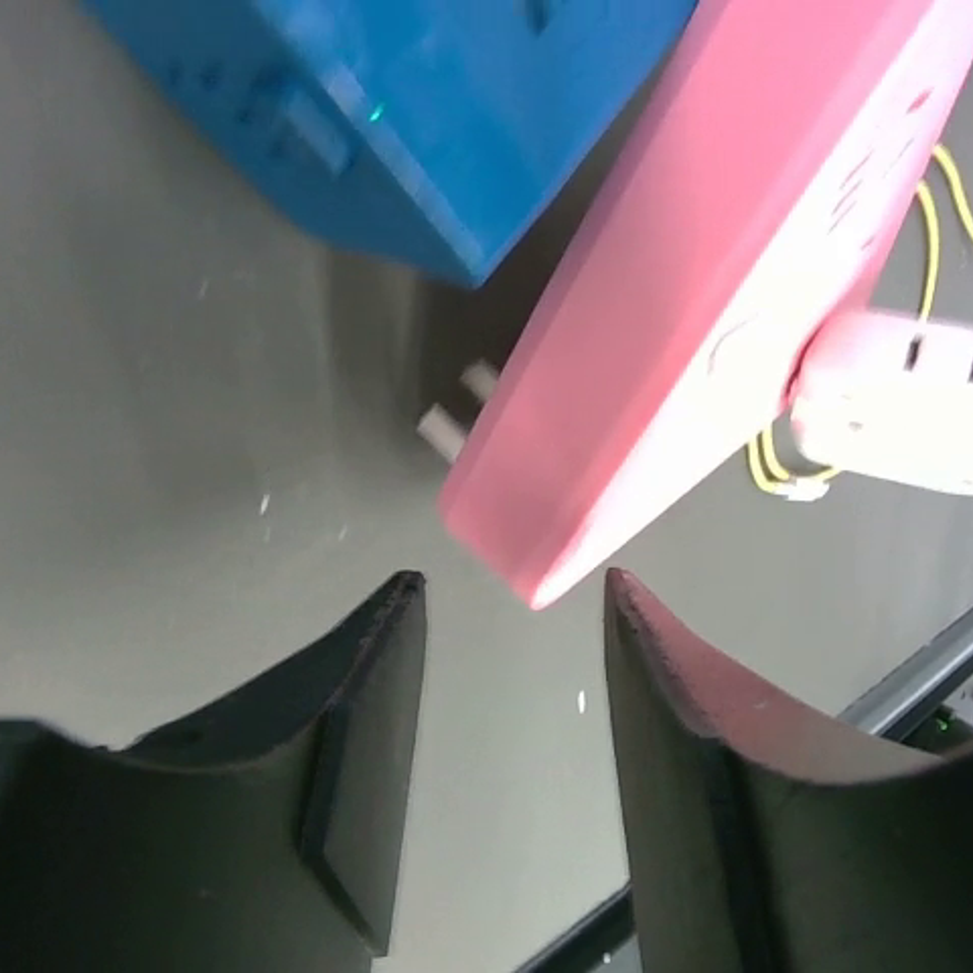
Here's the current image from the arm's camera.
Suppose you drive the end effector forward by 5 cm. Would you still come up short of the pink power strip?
No
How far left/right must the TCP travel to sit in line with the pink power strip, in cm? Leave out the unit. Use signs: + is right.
+3.5
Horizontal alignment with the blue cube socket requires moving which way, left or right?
left
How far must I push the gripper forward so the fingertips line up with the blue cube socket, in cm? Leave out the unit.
1.1
